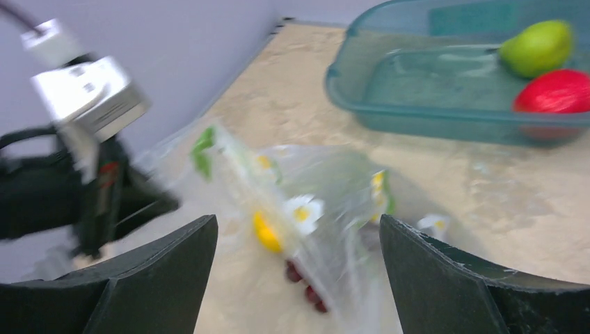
Is the red fruit at (556, 94) less than 11 in away from the gripper tips or not?

No

